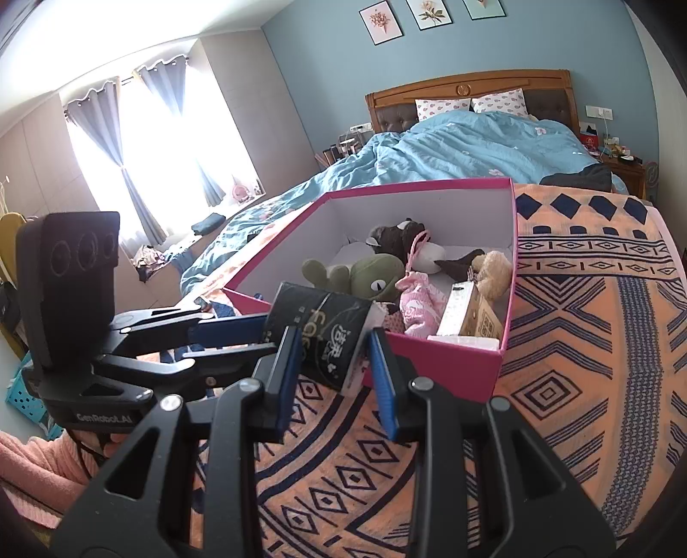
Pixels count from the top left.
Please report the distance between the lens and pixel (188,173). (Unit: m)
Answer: Around 2.076 m.
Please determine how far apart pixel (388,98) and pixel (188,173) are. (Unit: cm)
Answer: About 190.7 cm, straight-line.
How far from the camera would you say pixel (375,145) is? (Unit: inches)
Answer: Estimated at 63.3 in.
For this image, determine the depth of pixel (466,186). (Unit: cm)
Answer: I'd say 27.8 cm.
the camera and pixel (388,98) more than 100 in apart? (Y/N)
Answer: N
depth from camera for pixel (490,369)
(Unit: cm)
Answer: 12.0 cm.
